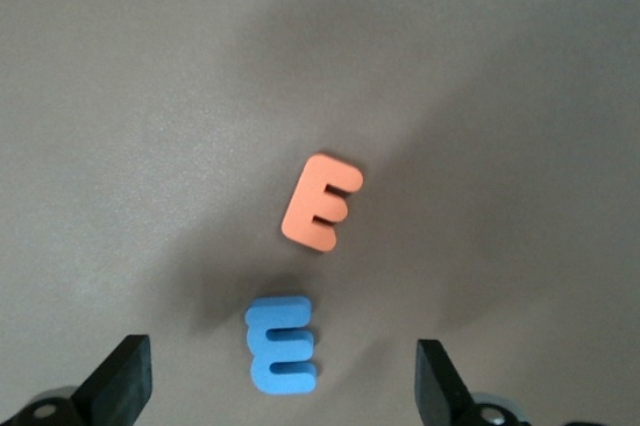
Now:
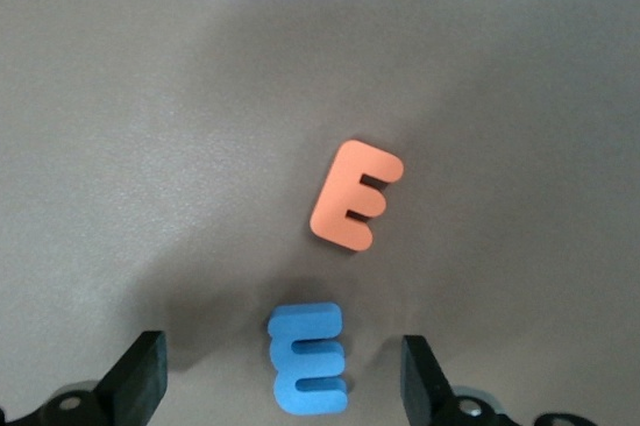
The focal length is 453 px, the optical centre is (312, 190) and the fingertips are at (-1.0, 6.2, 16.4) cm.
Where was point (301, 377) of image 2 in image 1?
[275, 361]
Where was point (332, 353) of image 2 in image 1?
[302, 340]
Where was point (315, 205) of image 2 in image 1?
[286, 211]
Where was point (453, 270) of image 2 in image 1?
[410, 269]
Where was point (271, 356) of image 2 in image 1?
[248, 343]
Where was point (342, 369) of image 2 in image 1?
[311, 355]
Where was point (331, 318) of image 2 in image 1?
[301, 310]
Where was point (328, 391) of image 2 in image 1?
[299, 374]
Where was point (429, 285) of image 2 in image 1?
[391, 281]
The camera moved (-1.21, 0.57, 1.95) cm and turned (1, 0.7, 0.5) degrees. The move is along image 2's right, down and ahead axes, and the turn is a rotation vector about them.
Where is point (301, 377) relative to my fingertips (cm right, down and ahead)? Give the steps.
Match in image 1: (275, 361)
Lens distortion: small
With the camera's turn undone = (275, 361) rotated by (-1, -0.7, -0.5) degrees = (271, 371)
Parallax in x = 271 - 301 = -30 px
Pixels from centre = 271 - 312 = -41 px
Depth = (focal length × move right - pixels from centre × move ahead) / parallax = (453 × (-1.21) - (-41) × 1.95) / (-30) = (-548.13 - (-79.95)) / (-30) = -468.18 / (-30) = 15.6 cm
Right of the camera = (x - centre x) × depth / focal length = (301 - 312) × 15.6 / 453 = -0.4 cm
Down from the camera = (y - centre y) × depth / focal length = (377 - 190) × 15.6 / 453 = 6.4 cm
From the fingertips = (right, down, depth) - fingertips = (-0.4, 6.4, 15.6) - (-1.0, 6.2, 16.4) = (0.6, 0.2, -0.8) cm
Between the fingers? yes
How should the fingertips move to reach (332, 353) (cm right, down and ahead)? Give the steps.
Match in image 1: (302, 340)
Lens distortion: small
With the camera's turn undone = (302, 340) rotated by (-1, -0.7, -0.5) degrees = (298, 349)
Parallax in x = 298 - 332 = -34 px
Pixels from centre = 298 - 312 = -14 px
Depth = (focal length × move right - pixels from centre × move ahead) / parallax = (453 × (-1.21) - (-14) × 1.95) / (-34) = (-548.13 - (-27.3)) / (-34) = -520.83 / (-34) = 15.3 cm
Right of the camera = (x - centre x) × depth / focal length = (332 - 312) × 15.3 / 453 = 0.7 cm
Down from the camera = (y - centre y) × depth / focal length = (353 - 190) × 15.3 / 453 = 5.5 cm
From the fingertips = (right, down, depth) - fingertips = (0.7, 5.5, 15.3) - (-1.0, 6.2, 16.4) = (1.7, -0.7, -1.1) cm
Between the fingers? yes
